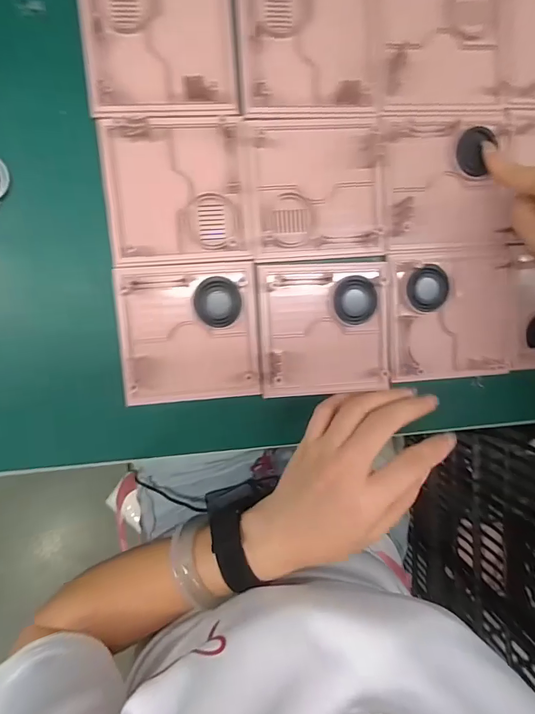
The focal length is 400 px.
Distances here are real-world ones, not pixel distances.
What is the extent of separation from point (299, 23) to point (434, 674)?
446 millimetres

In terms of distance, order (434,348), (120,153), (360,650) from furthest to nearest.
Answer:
(434,348)
(120,153)
(360,650)

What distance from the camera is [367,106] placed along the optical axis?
0.32m

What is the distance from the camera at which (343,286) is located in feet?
1.08

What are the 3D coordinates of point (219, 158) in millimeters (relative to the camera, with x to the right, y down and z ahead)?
(-37, -152, 311)

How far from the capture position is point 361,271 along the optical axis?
0.34 metres

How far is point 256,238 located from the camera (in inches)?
12.61

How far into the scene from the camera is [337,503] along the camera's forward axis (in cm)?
24.7

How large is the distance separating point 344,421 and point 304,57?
0.28m

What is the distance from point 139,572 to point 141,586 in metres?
0.01

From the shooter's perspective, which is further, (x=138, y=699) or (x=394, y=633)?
(x=394, y=633)

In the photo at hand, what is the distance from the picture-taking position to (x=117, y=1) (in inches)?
11.51

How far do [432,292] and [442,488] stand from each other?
48.3 centimetres

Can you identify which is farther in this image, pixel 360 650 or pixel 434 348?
pixel 434 348

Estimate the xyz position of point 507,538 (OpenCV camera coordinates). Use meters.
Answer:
(0.318, 0.240, 0.536)

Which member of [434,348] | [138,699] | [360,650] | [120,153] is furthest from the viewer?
[434,348]

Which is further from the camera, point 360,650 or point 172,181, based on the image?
point 172,181

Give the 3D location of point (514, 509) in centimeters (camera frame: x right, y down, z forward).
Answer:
(31.4, 19.3, 51.2)

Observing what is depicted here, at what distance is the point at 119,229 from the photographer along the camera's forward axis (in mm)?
308

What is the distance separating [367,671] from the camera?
216 millimetres

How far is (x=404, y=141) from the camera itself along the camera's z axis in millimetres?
320

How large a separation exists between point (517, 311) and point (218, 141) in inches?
11.30

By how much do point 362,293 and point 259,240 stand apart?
9.3 cm
